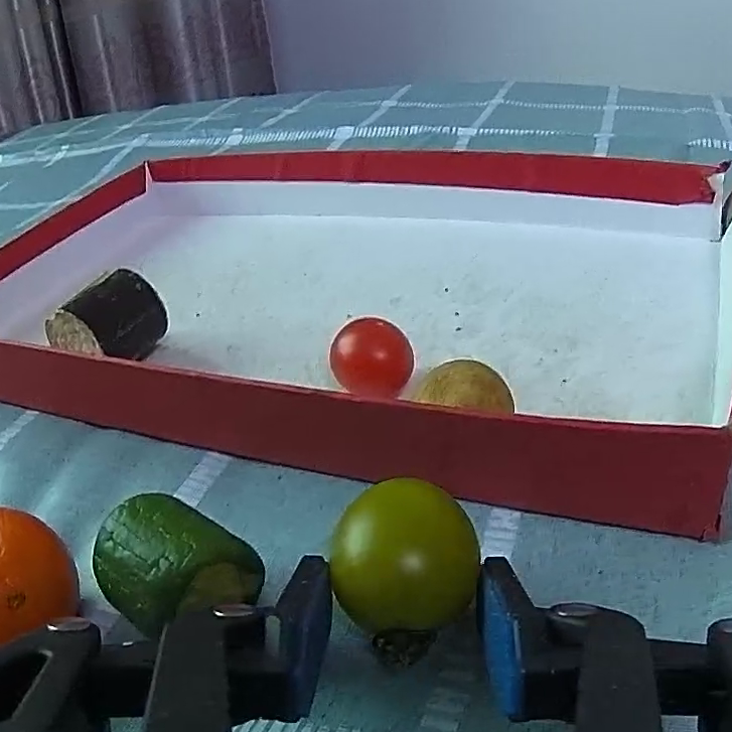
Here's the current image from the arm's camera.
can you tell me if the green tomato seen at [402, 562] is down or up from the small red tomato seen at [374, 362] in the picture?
Down

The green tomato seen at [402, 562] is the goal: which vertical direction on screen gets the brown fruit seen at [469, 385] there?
Down

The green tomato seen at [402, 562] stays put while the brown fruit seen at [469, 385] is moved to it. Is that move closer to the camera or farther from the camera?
Closer

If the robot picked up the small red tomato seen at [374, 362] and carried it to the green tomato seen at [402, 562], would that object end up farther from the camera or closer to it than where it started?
Closer

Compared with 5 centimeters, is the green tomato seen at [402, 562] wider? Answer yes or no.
No

